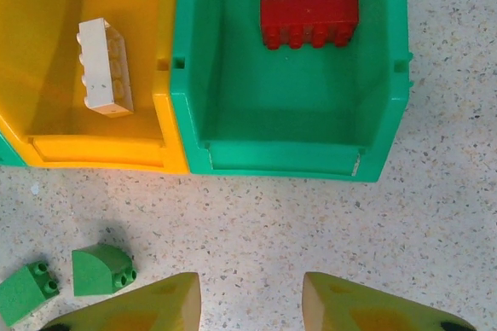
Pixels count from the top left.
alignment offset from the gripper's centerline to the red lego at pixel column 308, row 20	right by 3.8 centimetres; up by 6.1 centimetres
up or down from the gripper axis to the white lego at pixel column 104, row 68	up
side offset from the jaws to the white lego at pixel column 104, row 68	left by 10.1 centimetres
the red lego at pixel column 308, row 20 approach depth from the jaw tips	16.7 centimetres
